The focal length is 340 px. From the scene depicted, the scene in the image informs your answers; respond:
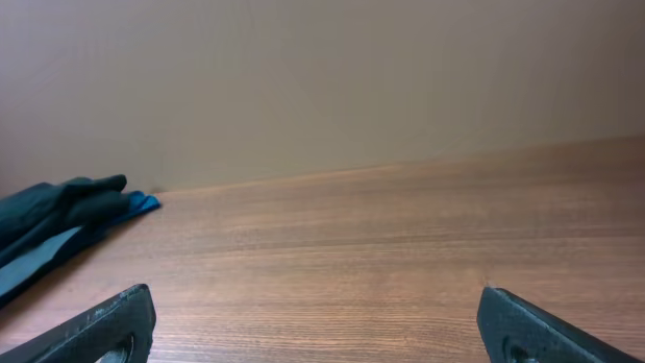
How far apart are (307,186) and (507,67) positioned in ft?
1.223

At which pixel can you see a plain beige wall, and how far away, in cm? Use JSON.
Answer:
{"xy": [327, 76], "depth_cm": 56.1}

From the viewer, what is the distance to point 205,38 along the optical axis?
1.834 feet

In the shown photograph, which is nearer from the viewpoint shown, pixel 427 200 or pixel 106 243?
pixel 427 200

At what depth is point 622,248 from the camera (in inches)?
12.98

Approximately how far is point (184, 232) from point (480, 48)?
54.5 cm

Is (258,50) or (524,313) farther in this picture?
(258,50)

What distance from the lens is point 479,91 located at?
21.03 inches

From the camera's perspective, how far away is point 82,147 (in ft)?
2.339

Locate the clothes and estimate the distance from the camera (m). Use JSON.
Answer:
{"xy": [56, 210], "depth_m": 0.534}

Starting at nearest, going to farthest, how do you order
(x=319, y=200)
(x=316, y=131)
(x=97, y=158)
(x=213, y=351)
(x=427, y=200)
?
(x=213, y=351)
(x=427, y=200)
(x=319, y=200)
(x=316, y=131)
(x=97, y=158)

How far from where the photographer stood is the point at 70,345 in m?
0.064

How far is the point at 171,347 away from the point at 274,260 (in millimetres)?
147

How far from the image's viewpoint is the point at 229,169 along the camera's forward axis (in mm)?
681

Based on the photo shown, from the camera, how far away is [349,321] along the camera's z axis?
1.058 ft

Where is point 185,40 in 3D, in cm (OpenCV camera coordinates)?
(-23.0, -23.8, 56.6)

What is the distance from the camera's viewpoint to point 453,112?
1.828 feet

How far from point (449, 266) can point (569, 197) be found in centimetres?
19.7

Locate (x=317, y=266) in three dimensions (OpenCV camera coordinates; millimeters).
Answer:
(-6, 101, 405)
